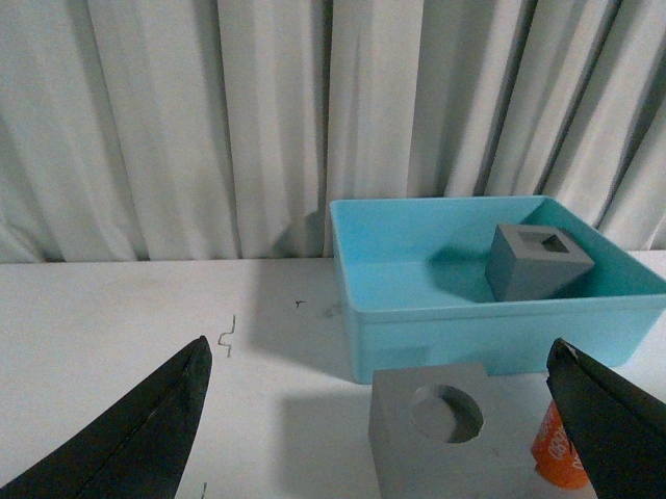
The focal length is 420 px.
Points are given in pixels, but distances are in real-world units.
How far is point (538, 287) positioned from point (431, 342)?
0.188m

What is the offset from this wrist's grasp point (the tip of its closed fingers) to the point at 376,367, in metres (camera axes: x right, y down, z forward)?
(0.033, 0.087, 0.302)

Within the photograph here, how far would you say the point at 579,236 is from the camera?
20.00 inches

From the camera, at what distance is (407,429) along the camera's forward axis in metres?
0.284

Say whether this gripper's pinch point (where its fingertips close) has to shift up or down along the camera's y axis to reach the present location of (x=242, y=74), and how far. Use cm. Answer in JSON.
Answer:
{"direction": "up", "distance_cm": 22.9}

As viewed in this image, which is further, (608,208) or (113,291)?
(608,208)

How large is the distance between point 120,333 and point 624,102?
0.690 metres

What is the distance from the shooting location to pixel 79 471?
0.201 ft

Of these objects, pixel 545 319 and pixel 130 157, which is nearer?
pixel 545 319

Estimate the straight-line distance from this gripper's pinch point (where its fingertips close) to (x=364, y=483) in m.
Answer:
0.283

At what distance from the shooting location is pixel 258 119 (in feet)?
1.648

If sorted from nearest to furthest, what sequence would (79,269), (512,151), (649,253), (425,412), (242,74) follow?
1. (425,412)
2. (242,74)
3. (512,151)
4. (79,269)
5. (649,253)

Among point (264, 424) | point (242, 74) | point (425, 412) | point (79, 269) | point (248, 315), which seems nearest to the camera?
point (425, 412)

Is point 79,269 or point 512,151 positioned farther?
point 79,269

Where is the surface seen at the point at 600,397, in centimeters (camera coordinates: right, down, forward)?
(5.4, 2.8, 8.2)

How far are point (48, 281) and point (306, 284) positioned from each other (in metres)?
0.365

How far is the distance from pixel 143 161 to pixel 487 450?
0.498 meters

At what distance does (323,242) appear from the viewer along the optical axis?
0.622 metres

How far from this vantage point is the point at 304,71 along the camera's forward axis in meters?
0.483

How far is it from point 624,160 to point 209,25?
1.921 ft

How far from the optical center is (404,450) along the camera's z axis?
271 millimetres

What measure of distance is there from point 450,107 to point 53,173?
0.520 m

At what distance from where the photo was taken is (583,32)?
476 mm

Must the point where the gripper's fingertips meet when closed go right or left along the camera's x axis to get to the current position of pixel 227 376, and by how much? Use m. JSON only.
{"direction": "left", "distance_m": 0.118}

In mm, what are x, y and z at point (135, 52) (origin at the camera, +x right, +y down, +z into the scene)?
(-219, -227, 459)

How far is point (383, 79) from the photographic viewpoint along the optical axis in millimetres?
481

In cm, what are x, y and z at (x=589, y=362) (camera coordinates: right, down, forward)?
(5.6, 2.3, 8.9)
